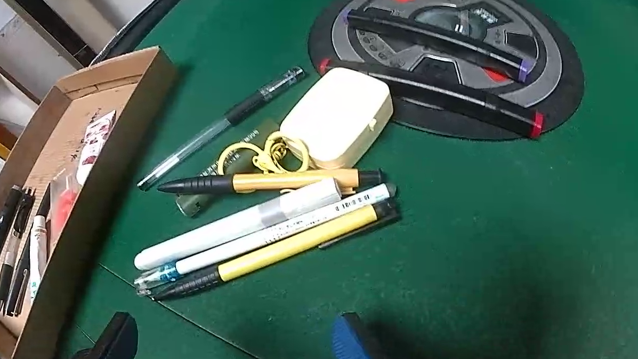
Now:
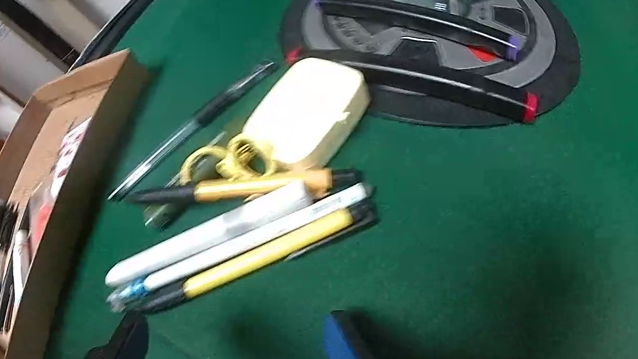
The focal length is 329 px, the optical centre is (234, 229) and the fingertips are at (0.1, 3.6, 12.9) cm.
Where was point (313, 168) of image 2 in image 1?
[344, 168]
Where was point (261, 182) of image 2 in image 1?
[295, 177]
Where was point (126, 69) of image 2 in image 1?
[155, 66]
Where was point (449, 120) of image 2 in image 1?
[464, 132]
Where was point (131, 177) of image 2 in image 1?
[160, 168]
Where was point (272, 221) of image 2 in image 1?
[305, 213]
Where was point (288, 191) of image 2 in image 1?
[320, 187]
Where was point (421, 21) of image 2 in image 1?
[441, 41]
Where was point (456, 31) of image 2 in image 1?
[473, 53]
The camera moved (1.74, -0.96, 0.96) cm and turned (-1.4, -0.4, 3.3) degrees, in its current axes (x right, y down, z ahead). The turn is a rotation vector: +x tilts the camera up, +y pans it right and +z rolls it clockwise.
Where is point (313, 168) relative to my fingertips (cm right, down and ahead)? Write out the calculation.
In image 1: (344, 168)
Lens distortion: too large to triangulate
Depth by eye ≈ 15.1 cm
Right of the camera = (x - centre x) × depth / focal length = (313 - 234) × 15.1 / 329 = 3.6 cm
Down from the camera = (y - centre y) × depth / focal length = (168 - 229) × 15.1 / 329 = -2.8 cm
From the fingertips = (right, down, depth) - fingertips = (3.6, -2.8, 15.1) - (0.1, 3.6, 12.9) = (3.5, -6.4, 2.2) cm
Would the fingertips close on that exact spot? no
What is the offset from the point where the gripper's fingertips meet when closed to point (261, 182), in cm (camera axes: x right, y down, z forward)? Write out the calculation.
In image 1: (295, 177)
Lens distortion: small
Without the rotation = (295, 177) rotated by (1.4, 0.4, -3.3) degrees = (294, 165)
Disparity in x = 294 - 261 = 33 px
Pixels from centre = 294 - 234 = 60 px
Depth = (focal length × move right - pixels from centre × move ahead) / disparity = (329 × 1.74 - 60 × 0.96) / 33 = (572.46 - 57.6) / 33 = 514.86 / 33 = 15.6 cm
Right of the camera = (x - centre x) × depth / focal length = (261 - 234) × 15.6 / 329 = 1.3 cm
Down from the camera = (y - centre y) × depth / focal length = (182 - 229) × 15.6 / 329 = -2.2 cm
From the fingertips = (right, down, depth) - fingertips = (1.3, -2.2, 15.6) - (0.1, 3.6, 12.9) = (1.2, -5.8, 2.7) cm
Would the fingertips close on that exact spot? no
